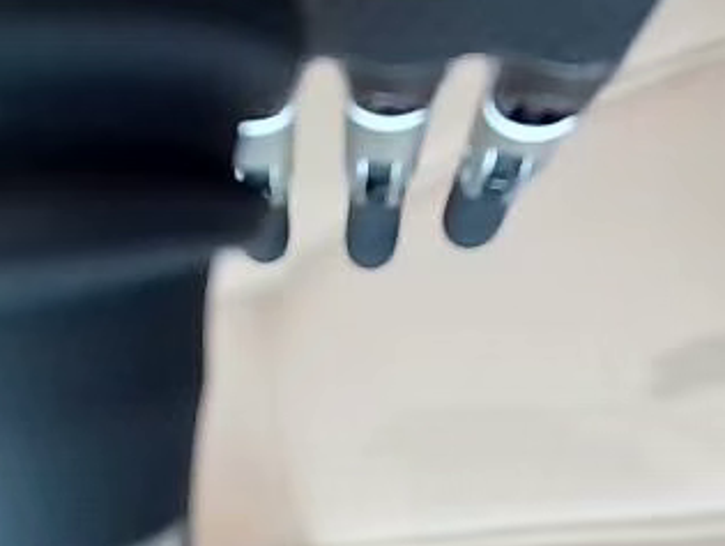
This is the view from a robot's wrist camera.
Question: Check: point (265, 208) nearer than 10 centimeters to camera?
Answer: yes

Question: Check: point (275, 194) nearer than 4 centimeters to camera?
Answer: no

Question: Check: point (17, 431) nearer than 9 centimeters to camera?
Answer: yes

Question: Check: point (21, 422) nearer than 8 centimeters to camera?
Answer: yes

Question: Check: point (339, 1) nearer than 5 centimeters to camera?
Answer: no

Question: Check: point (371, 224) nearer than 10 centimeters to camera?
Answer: no

